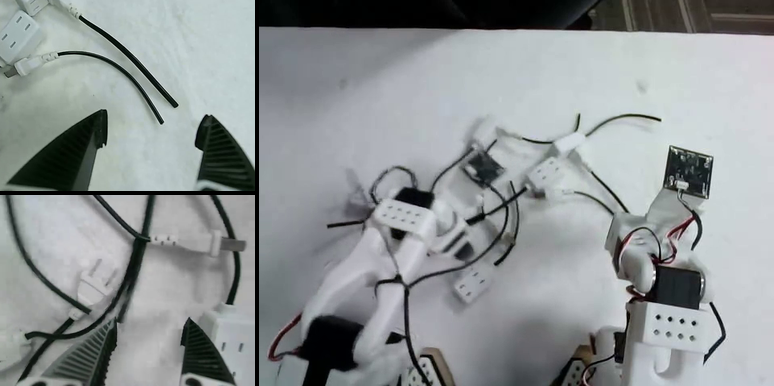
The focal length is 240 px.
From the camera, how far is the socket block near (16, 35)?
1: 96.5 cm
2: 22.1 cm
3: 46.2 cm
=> 2
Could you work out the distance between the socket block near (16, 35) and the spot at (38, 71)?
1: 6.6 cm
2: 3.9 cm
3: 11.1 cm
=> 2
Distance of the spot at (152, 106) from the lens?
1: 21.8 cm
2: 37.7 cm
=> 1
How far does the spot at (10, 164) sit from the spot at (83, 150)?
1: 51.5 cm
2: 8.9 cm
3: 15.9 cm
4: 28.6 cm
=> 3
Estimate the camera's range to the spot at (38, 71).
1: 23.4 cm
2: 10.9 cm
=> 1
